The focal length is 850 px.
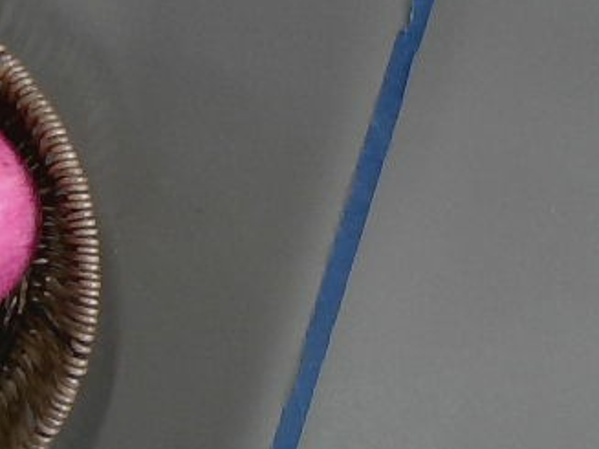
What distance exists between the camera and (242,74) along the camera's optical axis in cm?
34.6

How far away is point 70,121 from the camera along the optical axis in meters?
0.358

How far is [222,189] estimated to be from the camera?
35.0 cm

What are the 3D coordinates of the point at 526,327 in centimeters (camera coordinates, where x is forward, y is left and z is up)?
(33.5, -9.2, -4.1)

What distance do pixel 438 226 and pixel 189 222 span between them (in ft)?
0.334

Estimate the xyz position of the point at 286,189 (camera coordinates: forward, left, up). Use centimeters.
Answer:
(34.6, 0.5, 1.4)

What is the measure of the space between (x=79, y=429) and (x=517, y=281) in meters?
0.193

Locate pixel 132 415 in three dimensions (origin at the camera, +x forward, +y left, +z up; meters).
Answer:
(0.363, 0.069, -0.080)

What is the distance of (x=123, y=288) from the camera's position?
359 mm

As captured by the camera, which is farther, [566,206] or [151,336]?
[151,336]

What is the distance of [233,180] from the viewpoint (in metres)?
0.349

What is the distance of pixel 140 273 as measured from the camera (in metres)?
0.358

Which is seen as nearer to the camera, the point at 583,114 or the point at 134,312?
the point at 583,114

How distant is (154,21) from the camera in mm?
350

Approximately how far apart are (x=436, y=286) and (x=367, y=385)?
0.050 meters

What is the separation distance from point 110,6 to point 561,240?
0.672 ft

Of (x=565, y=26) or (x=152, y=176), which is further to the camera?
(x=152, y=176)

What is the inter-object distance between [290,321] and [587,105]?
14.8cm

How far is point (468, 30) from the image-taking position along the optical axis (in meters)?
0.330

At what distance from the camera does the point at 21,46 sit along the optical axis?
359 millimetres

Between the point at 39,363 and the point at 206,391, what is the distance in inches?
2.60
